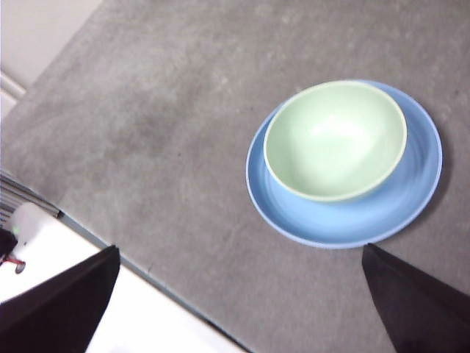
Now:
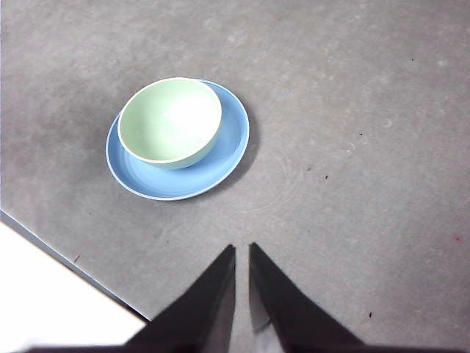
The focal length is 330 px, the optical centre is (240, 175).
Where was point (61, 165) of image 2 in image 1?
[130, 176]
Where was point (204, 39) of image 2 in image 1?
[257, 26]
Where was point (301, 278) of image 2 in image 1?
hidden
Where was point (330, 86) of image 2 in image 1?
[410, 42]
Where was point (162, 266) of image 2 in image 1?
[234, 270]
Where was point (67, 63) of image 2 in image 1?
[130, 79]
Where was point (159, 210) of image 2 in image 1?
[226, 210]
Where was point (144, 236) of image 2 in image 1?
[213, 239]
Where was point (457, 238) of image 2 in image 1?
out of view
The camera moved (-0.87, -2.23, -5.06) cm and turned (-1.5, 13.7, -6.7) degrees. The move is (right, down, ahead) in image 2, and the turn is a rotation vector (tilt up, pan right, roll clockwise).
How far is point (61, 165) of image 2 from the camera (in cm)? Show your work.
Same point in image 1: (130, 176)
Lens distortion: small
With the camera's turn undone = (130, 176) rotated by (1.5, -13.7, 6.7) degrees = (34, 148)
Shift in x = 34 − 61 = -27 px
Pixels from centre = 34 − 240 = -206 px
Depth = (focal length × move right − pixels from centre × move ahead) / shift = (330 × (-0.87) − (-206) × (-5.06)) / (-27) = (-287.1 − 1042.36) / (-27) = -1329.46 / (-27) = 49.2 cm
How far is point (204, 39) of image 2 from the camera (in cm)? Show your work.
Same point in image 1: (257, 26)
Lens distortion: small
With the camera's turn undone = (257, 26) rotated by (1.5, -13.7, 6.7) degrees = (196, 12)
Shift in y = 12 − 39 = -27 px
Pixels from centre = 12 − 175 = -163 px
Depth = (focal length × move down − pixels from centre × move ahead) / shift = (330 × (-2.23) − (-163) × (-5.06)) / (-27) = (-735.9 − 824.78) / (-27) = -1560.68 / (-27) = 57.8 cm
